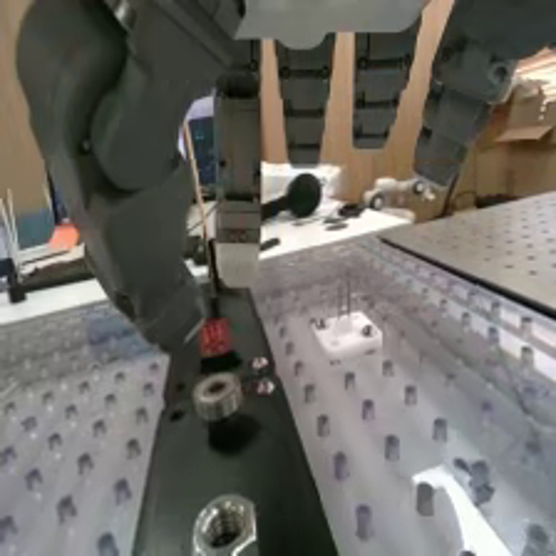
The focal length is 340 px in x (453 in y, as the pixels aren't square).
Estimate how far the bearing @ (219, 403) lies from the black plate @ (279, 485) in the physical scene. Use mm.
40 mm.
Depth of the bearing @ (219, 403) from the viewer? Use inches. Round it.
6 in.
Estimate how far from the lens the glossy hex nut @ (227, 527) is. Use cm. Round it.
10 cm.
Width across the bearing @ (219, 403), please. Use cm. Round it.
2 cm.
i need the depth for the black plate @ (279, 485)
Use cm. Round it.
13 cm.
